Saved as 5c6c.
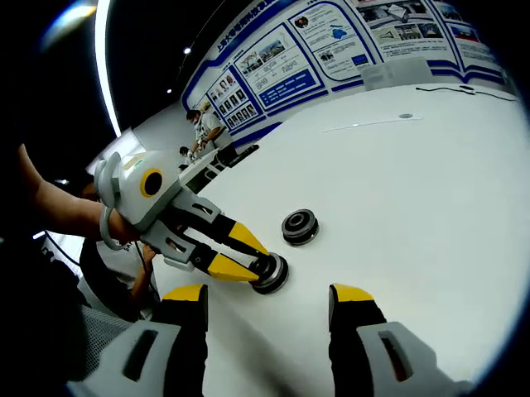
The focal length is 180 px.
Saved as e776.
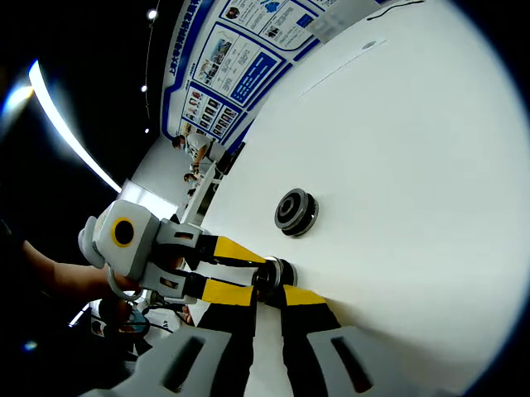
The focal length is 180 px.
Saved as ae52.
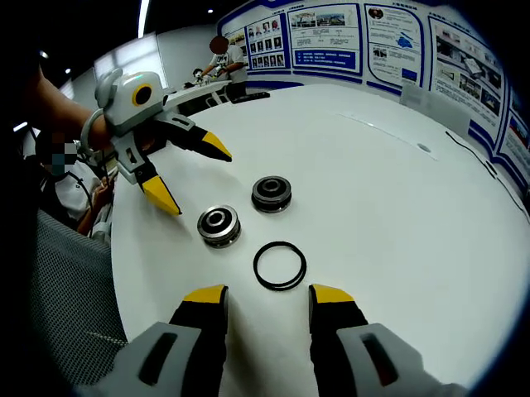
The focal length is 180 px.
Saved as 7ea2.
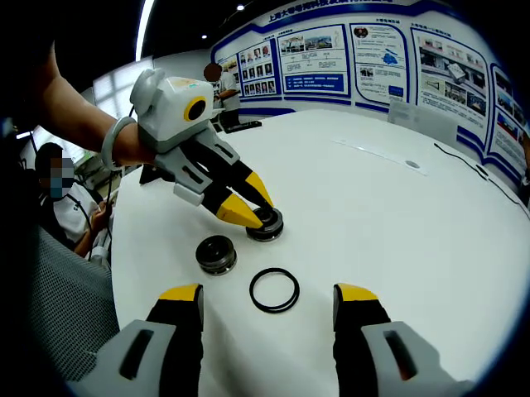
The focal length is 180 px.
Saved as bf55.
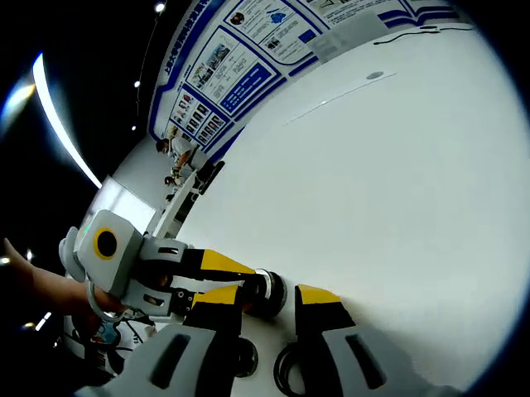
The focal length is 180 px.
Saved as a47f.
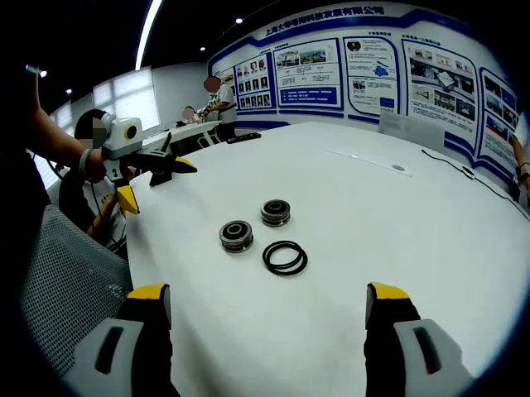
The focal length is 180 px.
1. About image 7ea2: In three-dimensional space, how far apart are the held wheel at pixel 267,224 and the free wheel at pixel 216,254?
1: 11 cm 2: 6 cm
2
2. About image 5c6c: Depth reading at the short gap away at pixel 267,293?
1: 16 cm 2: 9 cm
1
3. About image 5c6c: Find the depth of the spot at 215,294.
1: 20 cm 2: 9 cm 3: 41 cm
1
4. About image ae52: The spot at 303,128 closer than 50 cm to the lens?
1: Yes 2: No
1
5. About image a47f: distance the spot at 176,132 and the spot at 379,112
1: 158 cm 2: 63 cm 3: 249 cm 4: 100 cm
3
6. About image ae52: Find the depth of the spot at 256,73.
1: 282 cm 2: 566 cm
1
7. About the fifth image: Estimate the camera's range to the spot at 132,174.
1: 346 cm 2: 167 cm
1
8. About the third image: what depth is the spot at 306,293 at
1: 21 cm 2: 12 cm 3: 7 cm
2
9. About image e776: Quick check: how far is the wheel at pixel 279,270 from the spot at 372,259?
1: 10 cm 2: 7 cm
2
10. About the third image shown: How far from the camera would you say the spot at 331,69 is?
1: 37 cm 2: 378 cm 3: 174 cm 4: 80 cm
3
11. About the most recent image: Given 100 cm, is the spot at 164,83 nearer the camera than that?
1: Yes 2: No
2
